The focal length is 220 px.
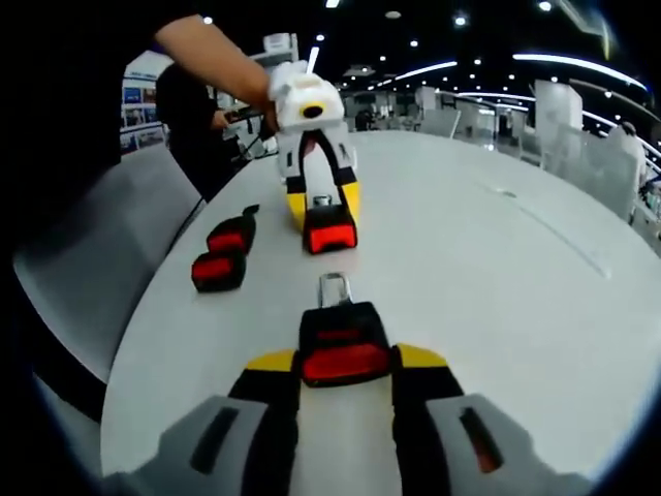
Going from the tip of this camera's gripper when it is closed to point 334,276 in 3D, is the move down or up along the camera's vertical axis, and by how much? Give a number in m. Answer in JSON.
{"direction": "up", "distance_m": 0.042}

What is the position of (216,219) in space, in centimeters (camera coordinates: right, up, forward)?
(-21.6, 6.0, 34.1)

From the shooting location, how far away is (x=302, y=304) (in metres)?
0.17

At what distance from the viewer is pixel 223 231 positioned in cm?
22.0

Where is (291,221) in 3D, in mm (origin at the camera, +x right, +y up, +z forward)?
(-63, 43, 290)

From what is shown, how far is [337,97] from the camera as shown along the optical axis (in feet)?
0.63

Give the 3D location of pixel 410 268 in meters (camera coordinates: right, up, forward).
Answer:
(0.065, -0.013, 0.190)

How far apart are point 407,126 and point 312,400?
594.0 centimetres

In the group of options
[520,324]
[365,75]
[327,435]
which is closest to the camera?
[327,435]

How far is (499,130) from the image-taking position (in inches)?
154.35

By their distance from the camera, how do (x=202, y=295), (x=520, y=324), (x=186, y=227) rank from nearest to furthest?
(x=520, y=324), (x=202, y=295), (x=186, y=227)

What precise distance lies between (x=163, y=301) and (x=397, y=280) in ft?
0.80

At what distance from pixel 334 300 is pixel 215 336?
0.331 ft

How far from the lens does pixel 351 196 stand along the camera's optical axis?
25.1cm

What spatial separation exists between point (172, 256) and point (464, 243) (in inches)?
15.15

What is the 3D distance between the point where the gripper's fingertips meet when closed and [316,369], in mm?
29

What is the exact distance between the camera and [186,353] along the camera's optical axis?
129 mm

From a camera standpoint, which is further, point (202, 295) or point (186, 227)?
point (186, 227)

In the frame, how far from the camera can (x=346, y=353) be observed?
0.337 ft

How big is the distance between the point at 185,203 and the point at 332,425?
18.78 inches

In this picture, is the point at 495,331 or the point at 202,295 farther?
the point at 202,295

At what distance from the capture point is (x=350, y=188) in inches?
9.83

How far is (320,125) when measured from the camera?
22.9 centimetres

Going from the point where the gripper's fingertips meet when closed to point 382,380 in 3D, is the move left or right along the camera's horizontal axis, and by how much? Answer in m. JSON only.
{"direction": "right", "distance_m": 0.022}

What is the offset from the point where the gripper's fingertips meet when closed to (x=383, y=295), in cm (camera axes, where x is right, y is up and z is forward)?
(3.2, 2.9, 4.3)

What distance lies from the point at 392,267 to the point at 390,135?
4.044 feet

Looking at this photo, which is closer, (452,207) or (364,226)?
(364,226)
